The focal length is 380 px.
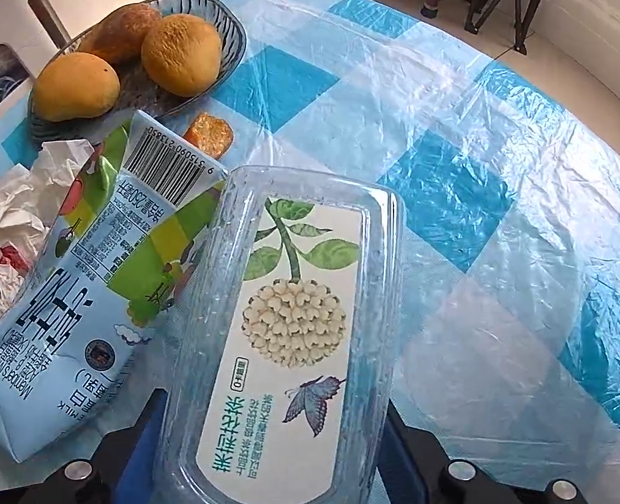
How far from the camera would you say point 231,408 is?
3.10 inches

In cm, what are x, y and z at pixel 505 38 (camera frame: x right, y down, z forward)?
(60.8, -66.3, 90.5)

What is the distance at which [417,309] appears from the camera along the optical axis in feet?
0.476

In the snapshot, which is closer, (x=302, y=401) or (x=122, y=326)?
(x=302, y=401)

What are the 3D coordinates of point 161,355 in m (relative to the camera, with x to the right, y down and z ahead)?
(-0.059, 0.041, 0.139)

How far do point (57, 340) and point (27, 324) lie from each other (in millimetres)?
12

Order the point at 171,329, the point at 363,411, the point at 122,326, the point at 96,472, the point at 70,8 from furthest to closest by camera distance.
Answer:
the point at 70,8 → the point at 171,329 → the point at 122,326 → the point at 363,411 → the point at 96,472

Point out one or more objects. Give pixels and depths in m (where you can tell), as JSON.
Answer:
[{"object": "clear plastic bottle", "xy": [281, 331]}, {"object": "milk carton", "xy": [92, 294], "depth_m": 0.106}]

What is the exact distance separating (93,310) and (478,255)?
0.496 feet

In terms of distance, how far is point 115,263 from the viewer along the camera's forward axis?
0.356 feet

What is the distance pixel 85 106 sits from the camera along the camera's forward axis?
0.180 metres

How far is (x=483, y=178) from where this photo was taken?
16.9cm

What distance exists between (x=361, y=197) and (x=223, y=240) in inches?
1.57

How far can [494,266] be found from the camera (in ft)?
0.495

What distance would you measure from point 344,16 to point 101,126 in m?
0.175

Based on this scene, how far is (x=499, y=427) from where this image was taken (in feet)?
0.406

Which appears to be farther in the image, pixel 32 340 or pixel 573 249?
pixel 573 249

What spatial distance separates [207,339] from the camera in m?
0.086
